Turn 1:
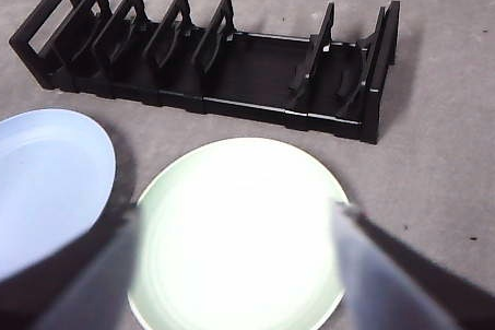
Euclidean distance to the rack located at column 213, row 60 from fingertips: 421 mm.
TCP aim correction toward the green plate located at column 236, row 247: Left 7 mm; down 190 mm.
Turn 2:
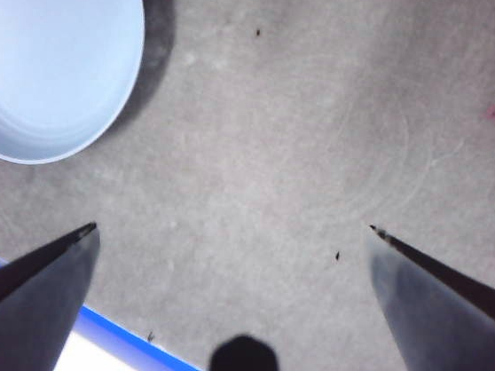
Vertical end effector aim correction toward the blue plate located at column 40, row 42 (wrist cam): Up.
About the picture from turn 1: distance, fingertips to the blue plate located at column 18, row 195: 443 mm.
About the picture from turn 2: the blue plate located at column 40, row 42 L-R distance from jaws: Left 161 mm.
